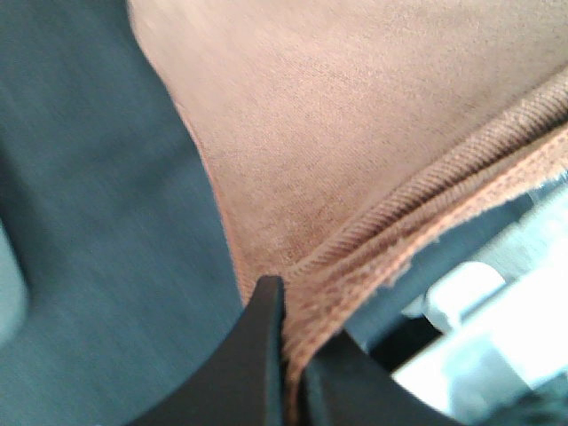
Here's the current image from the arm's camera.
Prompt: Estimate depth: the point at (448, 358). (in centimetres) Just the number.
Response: 59.1

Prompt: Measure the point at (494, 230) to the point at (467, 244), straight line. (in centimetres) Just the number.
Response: 3.7

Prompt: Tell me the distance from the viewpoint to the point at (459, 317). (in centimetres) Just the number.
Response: 61.3

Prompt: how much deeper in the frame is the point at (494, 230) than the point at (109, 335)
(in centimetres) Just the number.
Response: 6.0

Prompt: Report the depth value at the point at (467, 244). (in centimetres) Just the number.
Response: 41.9

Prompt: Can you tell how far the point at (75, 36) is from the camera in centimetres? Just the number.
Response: 38.7

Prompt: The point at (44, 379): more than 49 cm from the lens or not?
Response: No.

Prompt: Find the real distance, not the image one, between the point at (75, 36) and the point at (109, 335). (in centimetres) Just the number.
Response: 26.0

